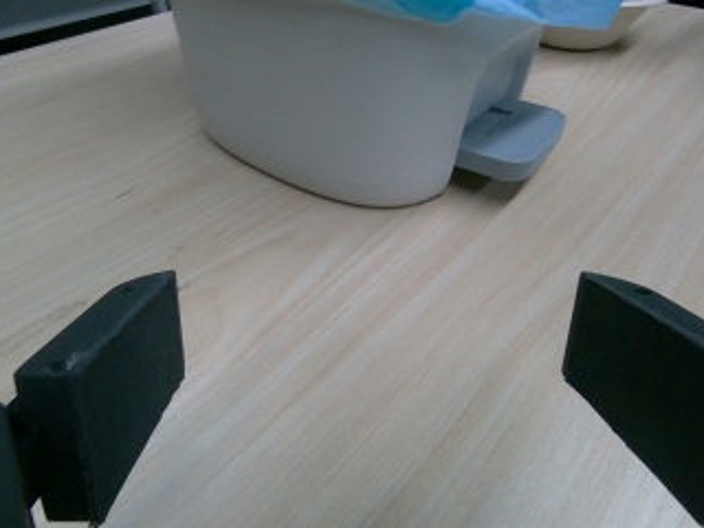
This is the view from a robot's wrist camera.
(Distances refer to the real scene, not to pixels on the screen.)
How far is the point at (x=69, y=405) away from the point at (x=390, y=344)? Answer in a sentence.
The Euclidean distance from the point at (x=69, y=405) to the point at (x=390, y=344) measures 13.7 cm.
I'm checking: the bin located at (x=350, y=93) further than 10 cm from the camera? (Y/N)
Y
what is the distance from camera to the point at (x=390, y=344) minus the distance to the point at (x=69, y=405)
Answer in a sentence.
Taking the point at (x=69, y=405) as the reference, the point at (x=390, y=344) is farther away by 12.7 cm.
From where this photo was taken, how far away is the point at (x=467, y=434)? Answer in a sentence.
The point at (x=467, y=434) appears at a camera distance of 16.1 cm.
